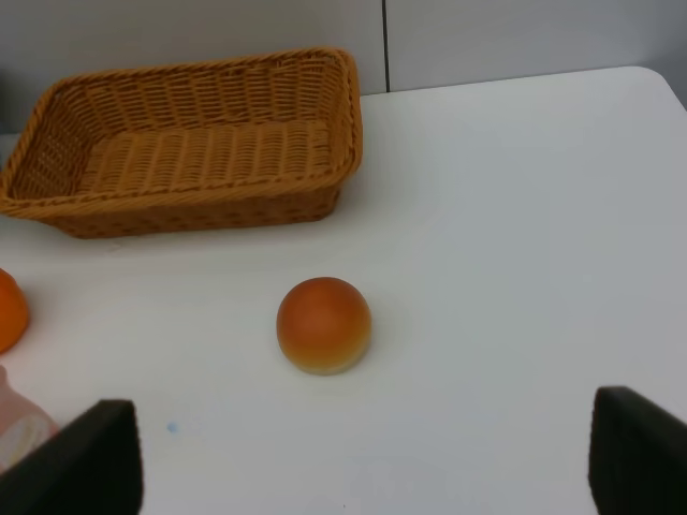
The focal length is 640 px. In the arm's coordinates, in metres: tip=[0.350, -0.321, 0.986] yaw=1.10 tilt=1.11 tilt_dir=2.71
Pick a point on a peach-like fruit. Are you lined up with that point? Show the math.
Peach-like fruit: pixel (323, 325)
Going straight down, the gripper lands: below the picture
Error right in the picture ~ -0.032 m
Error up in the picture ~ 0.187 m
Picture right, in the arm's axes = (cos(yaw), sin(yaw)) = (cos(1.10), sin(1.10)) = (0.454, 0.891)
Picture up, in the arm's axes = (-sin(yaw), cos(yaw)) = (-0.891, 0.454)
Move = error right * picture right + error up * picture up = -0.032 * (0.454, 0.891) + 0.187 * (-0.891, 0.454) = (-0.181, 0.056) m
Goal = tip + move = (0.350, -0.321) + (-0.181, 0.056) = (0.169, -0.265) m
Distance to move = sqrt((-0.181)**2 + 0.056**2) = 0.189 m
Lined up (within 0.02 m)? 0.189 >= 0.02, so no
